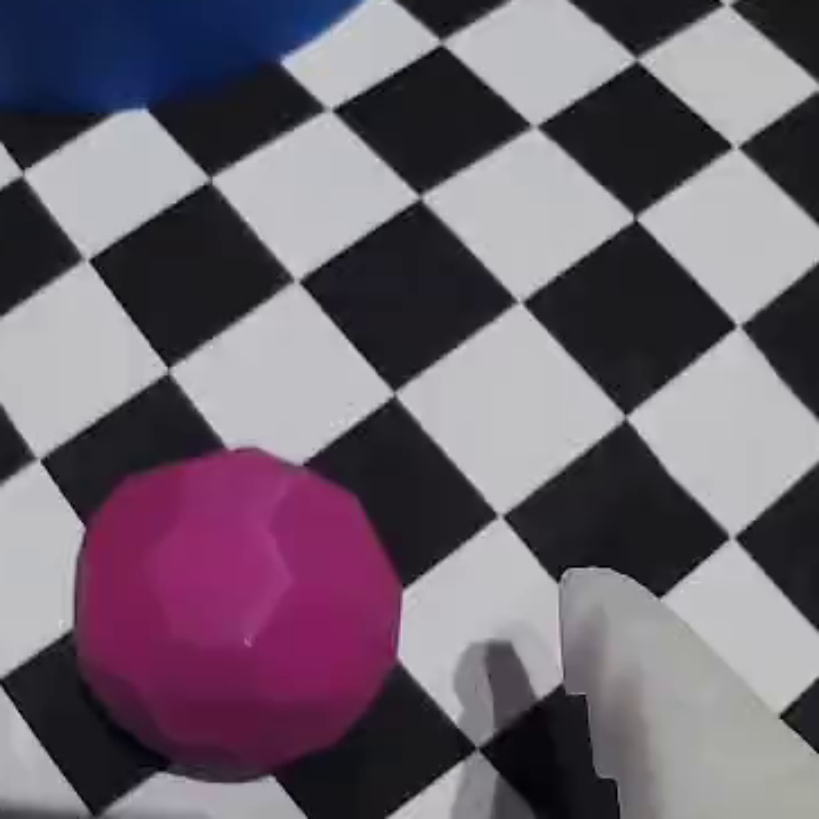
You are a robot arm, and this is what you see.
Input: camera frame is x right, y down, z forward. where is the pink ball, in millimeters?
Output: (-20, 20, 108)
